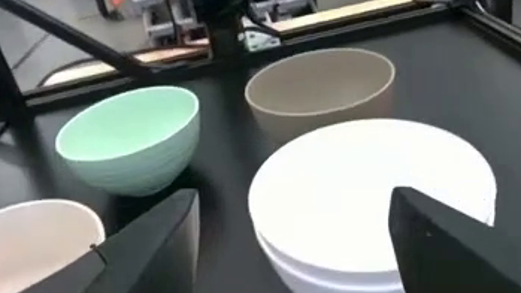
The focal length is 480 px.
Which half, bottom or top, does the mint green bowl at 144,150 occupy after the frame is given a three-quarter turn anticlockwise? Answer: Top.
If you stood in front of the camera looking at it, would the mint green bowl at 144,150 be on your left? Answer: No.
